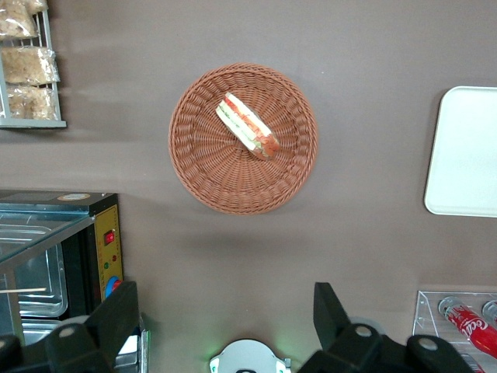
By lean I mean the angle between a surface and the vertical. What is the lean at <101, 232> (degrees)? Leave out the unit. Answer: 0
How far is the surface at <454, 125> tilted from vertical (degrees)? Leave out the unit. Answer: 90
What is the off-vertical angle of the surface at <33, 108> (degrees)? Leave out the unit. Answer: 75
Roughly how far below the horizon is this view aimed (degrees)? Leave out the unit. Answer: 78
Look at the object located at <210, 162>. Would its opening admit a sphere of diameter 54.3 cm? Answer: no
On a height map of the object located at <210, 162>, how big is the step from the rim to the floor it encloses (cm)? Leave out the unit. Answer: 4.4
